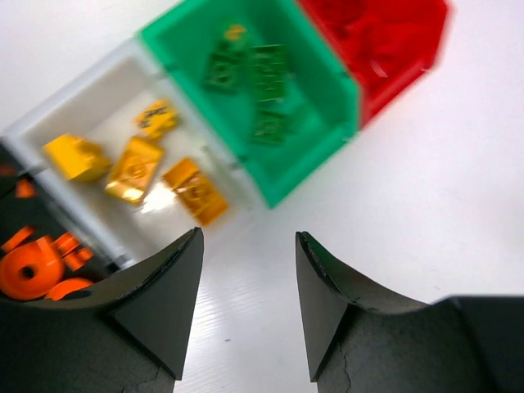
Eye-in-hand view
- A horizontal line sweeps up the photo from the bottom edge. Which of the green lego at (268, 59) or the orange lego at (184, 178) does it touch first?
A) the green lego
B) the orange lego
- B) the orange lego
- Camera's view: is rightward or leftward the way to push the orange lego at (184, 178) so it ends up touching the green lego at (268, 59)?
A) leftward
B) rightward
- B) rightward
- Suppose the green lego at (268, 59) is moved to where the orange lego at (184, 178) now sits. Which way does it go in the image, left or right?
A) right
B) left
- B) left
